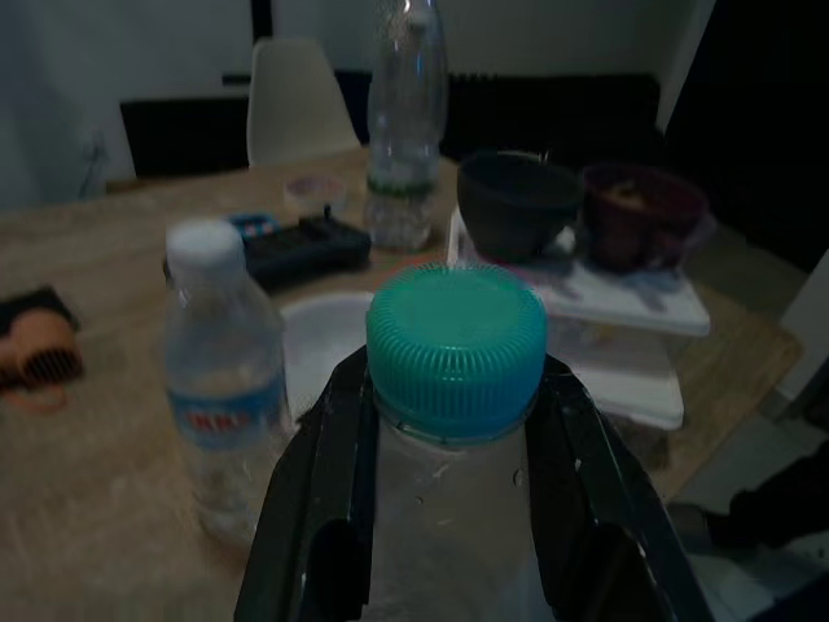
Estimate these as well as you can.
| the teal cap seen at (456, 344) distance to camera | 7.4 centimetres |
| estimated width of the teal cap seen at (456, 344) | 2.6 centimetres |
